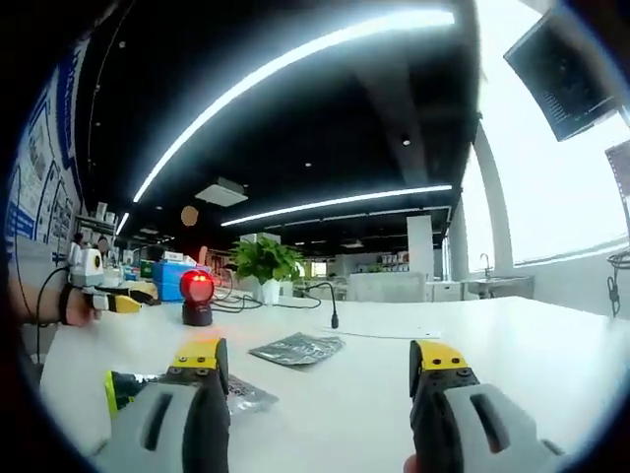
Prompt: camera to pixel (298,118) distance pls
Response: ~230.7 cm

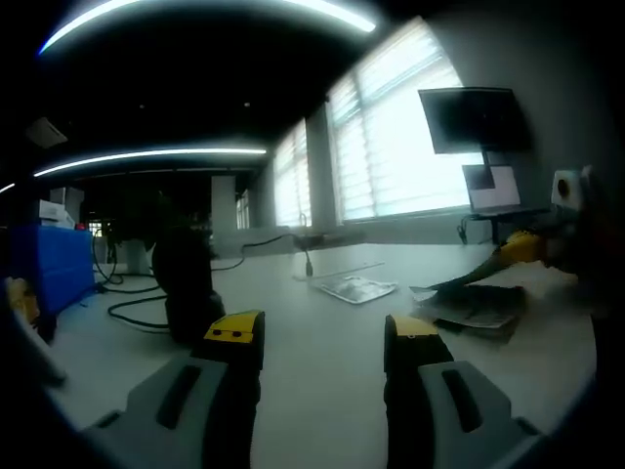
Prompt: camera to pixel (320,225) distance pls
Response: ~282.1 cm

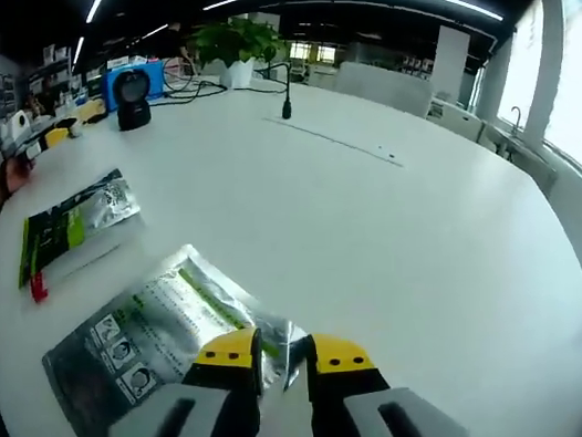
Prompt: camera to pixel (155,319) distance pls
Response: ~11.4 cm

